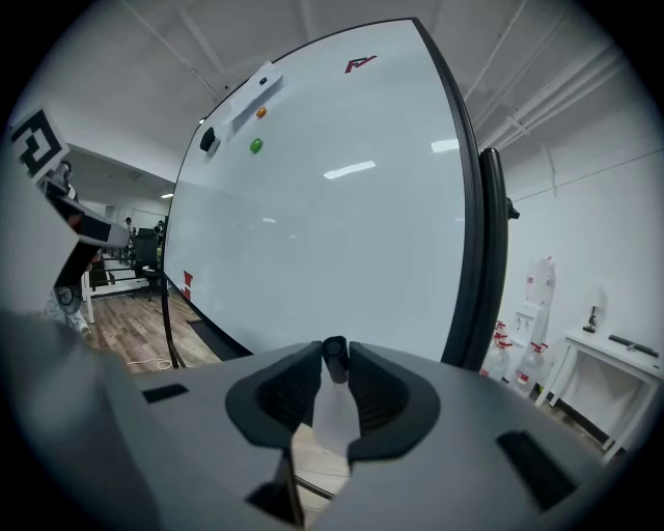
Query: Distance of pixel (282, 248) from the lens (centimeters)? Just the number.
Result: 21.4
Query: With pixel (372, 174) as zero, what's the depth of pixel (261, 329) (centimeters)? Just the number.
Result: 7.0
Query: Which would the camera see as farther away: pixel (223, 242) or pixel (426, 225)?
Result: pixel (223, 242)
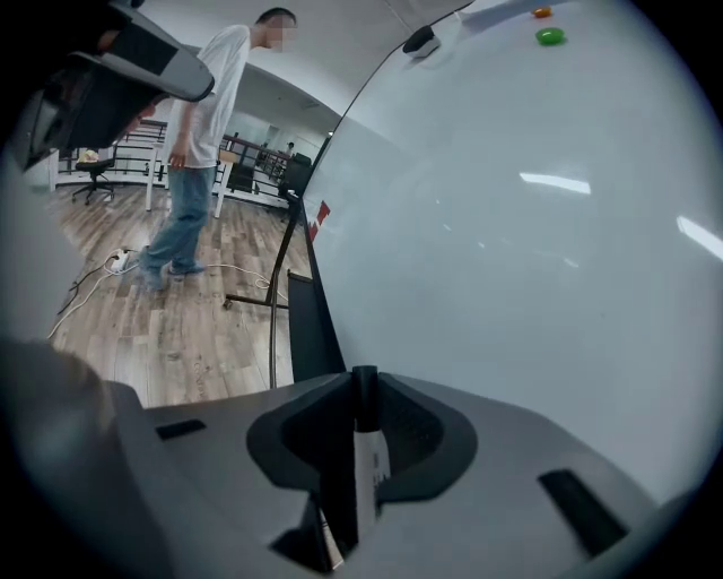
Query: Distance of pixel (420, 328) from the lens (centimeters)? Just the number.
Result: 10.5
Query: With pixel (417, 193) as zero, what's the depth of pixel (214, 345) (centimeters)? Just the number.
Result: 77.5
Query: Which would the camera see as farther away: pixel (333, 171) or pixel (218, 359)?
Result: pixel (218, 359)
